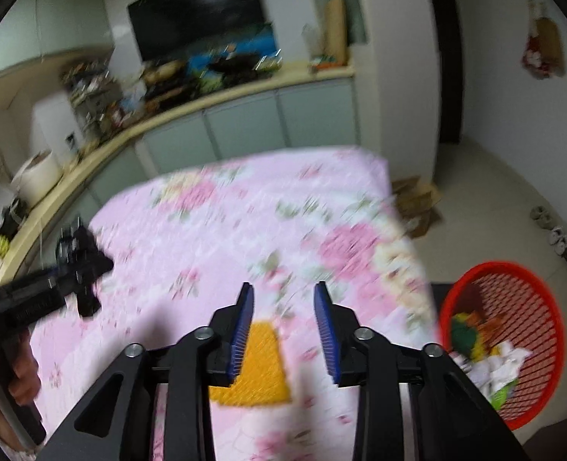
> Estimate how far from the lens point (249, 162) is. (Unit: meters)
around 0.460 m
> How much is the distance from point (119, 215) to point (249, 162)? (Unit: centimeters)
around 31.3 cm
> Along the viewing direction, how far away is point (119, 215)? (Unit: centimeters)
around 43.0 cm
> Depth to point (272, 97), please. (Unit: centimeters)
around 98.4 cm
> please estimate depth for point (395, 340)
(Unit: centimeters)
around 16.7 cm
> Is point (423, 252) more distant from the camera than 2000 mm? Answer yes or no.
no
